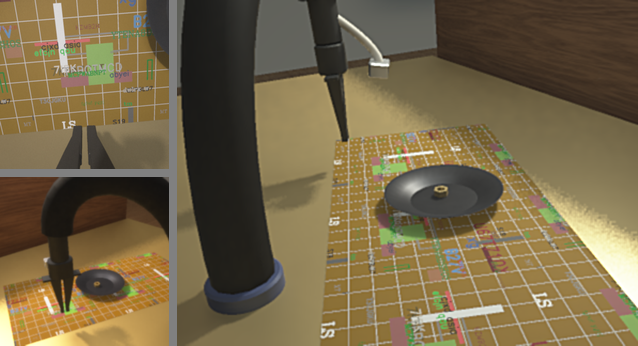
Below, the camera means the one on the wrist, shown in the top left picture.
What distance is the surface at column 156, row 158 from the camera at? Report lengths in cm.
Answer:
19.0 cm.
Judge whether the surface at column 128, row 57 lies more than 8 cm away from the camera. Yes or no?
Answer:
Yes.
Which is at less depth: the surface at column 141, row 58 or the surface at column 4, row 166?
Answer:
The surface at column 141, row 58.
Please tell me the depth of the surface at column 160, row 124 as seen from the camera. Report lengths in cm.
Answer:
18.0 cm.
